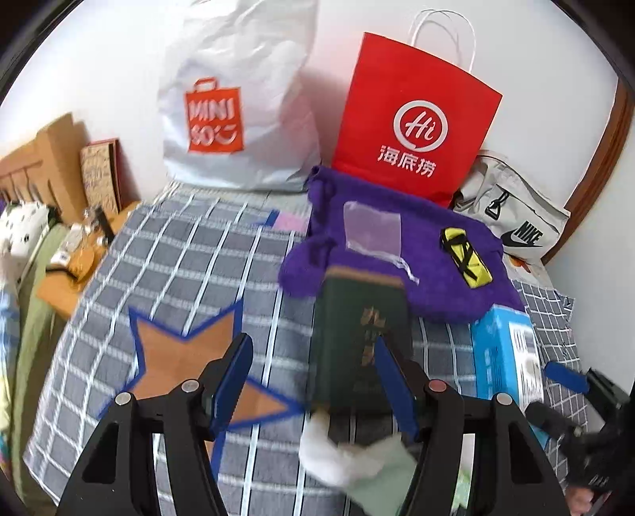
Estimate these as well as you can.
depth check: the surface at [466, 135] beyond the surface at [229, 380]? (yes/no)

yes

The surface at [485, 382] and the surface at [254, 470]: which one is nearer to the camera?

The surface at [254, 470] is nearer.

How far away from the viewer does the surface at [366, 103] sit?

The camera is 274 mm from the surface at [366, 103].

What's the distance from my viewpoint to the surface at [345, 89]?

The depth is 335 mm.

